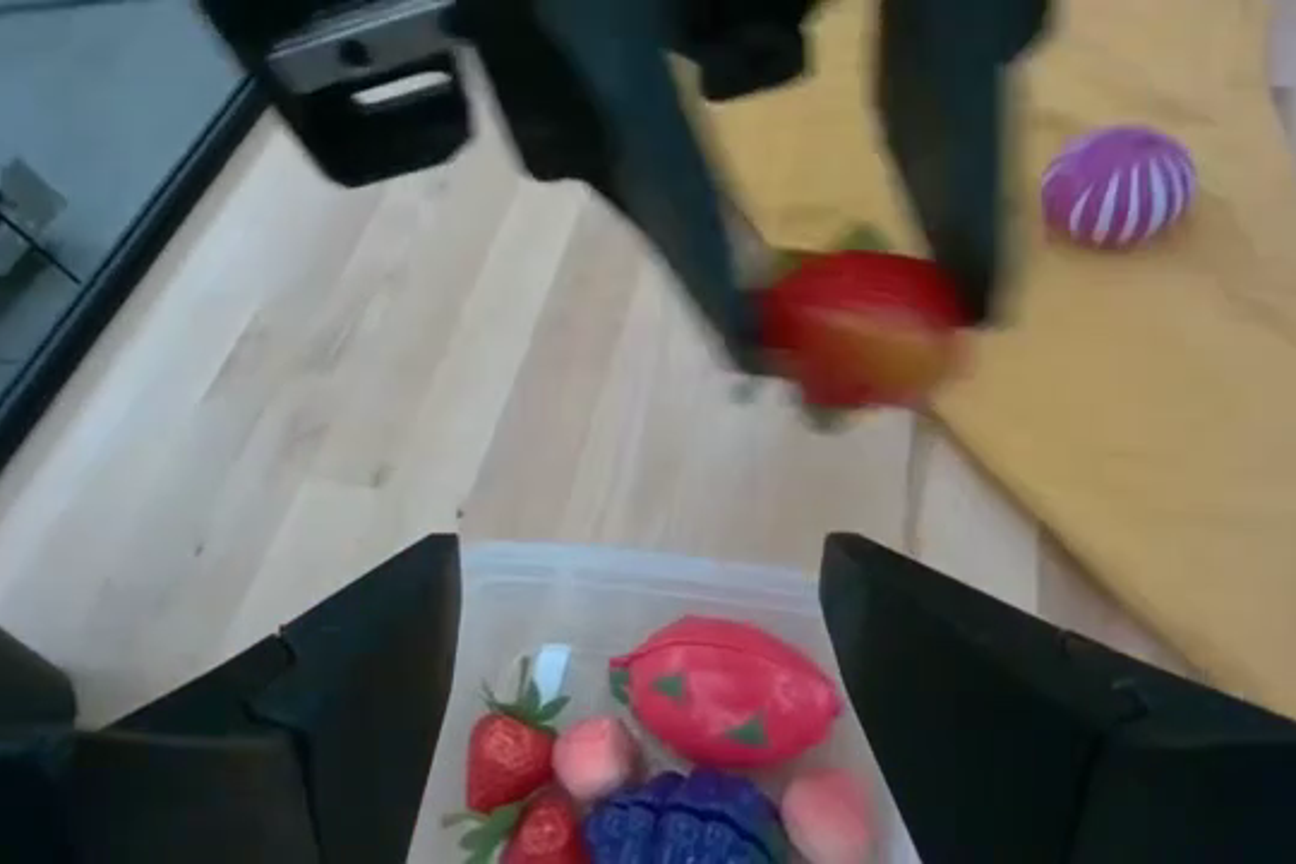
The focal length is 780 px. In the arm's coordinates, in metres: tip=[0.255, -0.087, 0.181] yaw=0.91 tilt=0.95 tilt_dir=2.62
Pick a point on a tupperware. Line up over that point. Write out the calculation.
Tupperware: pixel (481, 577)
Going straight down, the gripper lands at: (709, 779)
Gap right in the image ≈ -0.077 m
Gap up in the image ≈ 0.073 m
Image right, in the arm's axes = (cos(yaw), sin(yaw)) = (cos(0.91), sin(0.91)) = (0.614, 0.790)
Image up, in the arm's axes = (-sin(yaw), cos(yaw)) = (-0.790, 0.614)
Move = gap right * image right + gap up * image up = -0.077 * (0.614, 0.790) + 0.073 * (-0.790, 0.614) = (-0.105, -0.016) m
Target = tip + move = (0.255, -0.087) + (-0.105, -0.016) = (0.150, -0.103) m
Distance to move = sqrt((-0.105)^2 + (-0.016)^2) = 0.106 m
Lined up before the move (within 0.02 m)? 0.106 >= 0.02, so no
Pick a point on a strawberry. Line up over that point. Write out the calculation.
Strawberry: pixel (858, 325)
Going straight down, the gripper lands at: (709, 779)
Gap right in the image ≈ 0.027 m
Gap up in the image ≈ 0.012 m
Image right, in the arm's axes = (cos(yaw), sin(yaw)) = (cos(0.91), sin(0.91)) = (0.614, 0.790)
Image up, in the arm's axes = (-sin(yaw), cos(yaw)) = (-0.790, 0.614)
Move = gap right * image right + gap up * image up = 0.027 * (0.614, 0.790) + 0.012 * (-0.790, 0.614) = (0.007, 0.029) m
Target = tip + move = (0.255, -0.087) + (0.007, 0.029) = (0.262, -0.058) m
Distance to move = sqrt(0.007^2 + 0.029^2) = 0.030 m
Lined up before the move (within 0.02 m)? 0.030 >= 0.02, so no
